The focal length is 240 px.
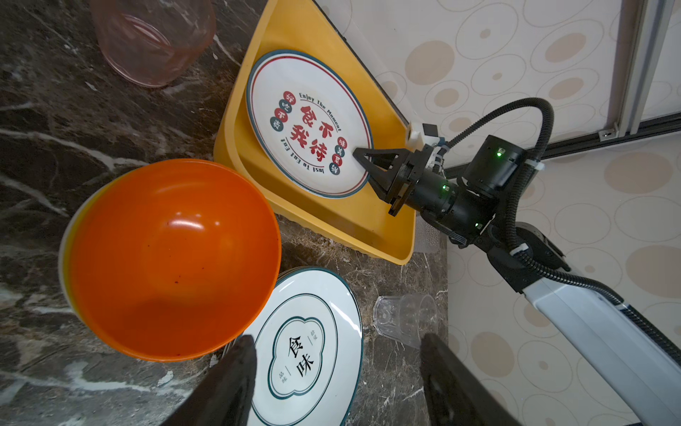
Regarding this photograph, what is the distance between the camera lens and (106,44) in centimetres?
18.0

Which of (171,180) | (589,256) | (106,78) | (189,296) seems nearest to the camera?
(171,180)

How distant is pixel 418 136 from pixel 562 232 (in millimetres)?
568

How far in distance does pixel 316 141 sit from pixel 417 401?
545 mm

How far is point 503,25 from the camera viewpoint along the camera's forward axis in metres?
0.452

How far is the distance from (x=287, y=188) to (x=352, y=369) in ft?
0.839

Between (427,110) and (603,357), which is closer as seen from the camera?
(603,357)

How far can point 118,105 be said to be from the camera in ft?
0.668

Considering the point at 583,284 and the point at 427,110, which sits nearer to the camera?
the point at 583,284

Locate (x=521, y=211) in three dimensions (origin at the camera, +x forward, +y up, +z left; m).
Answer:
(0.719, 0.006, -0.556)

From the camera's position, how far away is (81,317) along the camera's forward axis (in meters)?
0.112

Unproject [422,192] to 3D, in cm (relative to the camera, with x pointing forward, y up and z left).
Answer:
(32.9, 2.6, -11.7)

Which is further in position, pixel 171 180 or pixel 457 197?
pixel 457 197

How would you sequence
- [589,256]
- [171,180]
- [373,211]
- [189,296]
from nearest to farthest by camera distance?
1. [171,180]
2. [189,296]
3. [373,211]
4. [589,256]

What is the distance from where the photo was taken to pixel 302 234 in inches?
13.25

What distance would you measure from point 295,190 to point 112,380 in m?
0.239

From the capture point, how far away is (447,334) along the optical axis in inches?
26.78

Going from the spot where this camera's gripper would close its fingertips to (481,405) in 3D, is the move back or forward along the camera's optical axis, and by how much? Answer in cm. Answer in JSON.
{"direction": "back", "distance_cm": 3.3}

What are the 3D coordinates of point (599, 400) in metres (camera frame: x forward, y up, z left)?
(0.523, -0.384, -0.577)

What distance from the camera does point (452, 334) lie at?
745 millimetres

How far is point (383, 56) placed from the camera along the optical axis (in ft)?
1.767

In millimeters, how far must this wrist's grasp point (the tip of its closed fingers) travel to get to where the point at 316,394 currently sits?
268

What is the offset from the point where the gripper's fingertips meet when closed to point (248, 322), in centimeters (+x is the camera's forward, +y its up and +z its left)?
(7.3, -2.0, 6.2)

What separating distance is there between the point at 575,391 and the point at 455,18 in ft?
2.644

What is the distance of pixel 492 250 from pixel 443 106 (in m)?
0.481

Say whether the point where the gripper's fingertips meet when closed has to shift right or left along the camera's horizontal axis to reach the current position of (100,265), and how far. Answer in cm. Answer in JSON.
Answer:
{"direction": "left", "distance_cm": 12.5}

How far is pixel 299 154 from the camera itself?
0.312m
